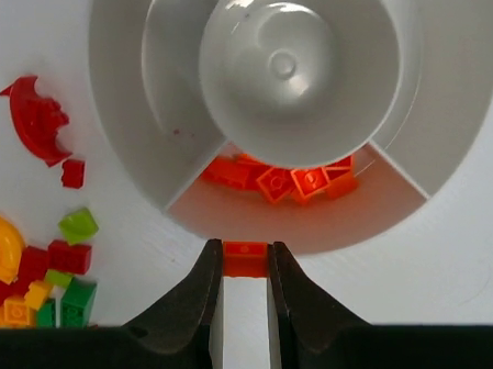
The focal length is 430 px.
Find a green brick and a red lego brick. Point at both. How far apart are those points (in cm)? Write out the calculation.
Green brick: pixel (77, 226), depth ≈ 26.0 cm
Red lego brick: pixel (69, 259), depth ≈ 26.4 cm
Offset in the image plane ≈ 2.2 cm
Depth offset = 26.4 − 26.0 = 0.4 cm
Straight-line distance = √(offset in the image plane² + depth offset²) = √(2.2² + 0.4²) = 2.2 cm
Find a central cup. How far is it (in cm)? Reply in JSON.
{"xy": [299, 67], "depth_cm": 22.1}
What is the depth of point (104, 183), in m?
0.261
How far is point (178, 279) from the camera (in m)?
0.279
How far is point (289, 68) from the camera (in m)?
0.223
